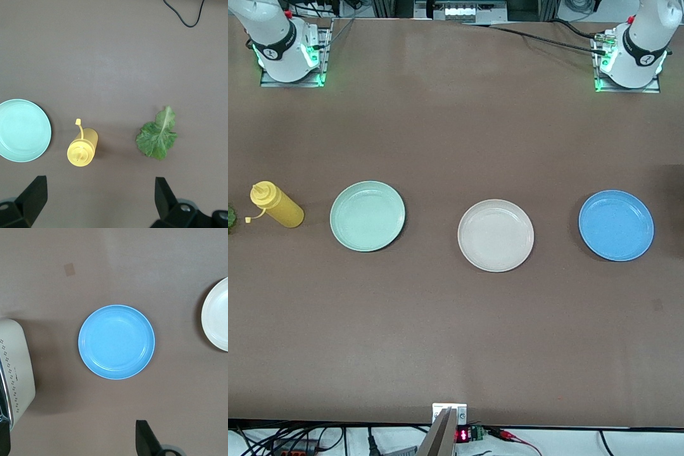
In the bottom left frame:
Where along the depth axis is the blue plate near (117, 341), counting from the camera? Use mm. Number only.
567
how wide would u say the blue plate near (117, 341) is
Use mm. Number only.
200
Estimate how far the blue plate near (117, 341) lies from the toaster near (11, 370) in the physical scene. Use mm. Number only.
274
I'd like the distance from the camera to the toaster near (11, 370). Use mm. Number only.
465
